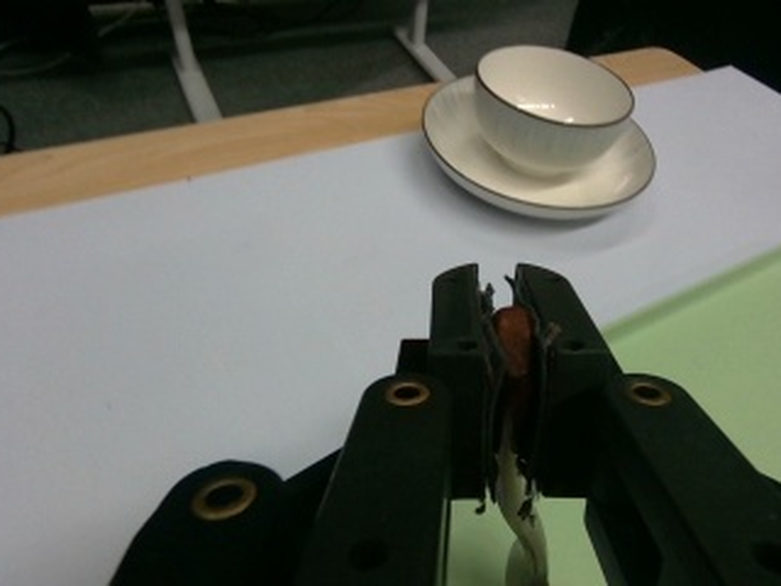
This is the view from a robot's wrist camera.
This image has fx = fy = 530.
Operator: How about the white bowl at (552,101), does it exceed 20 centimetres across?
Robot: nope
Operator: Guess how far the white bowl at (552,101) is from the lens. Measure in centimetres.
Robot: 42.1 centimetres
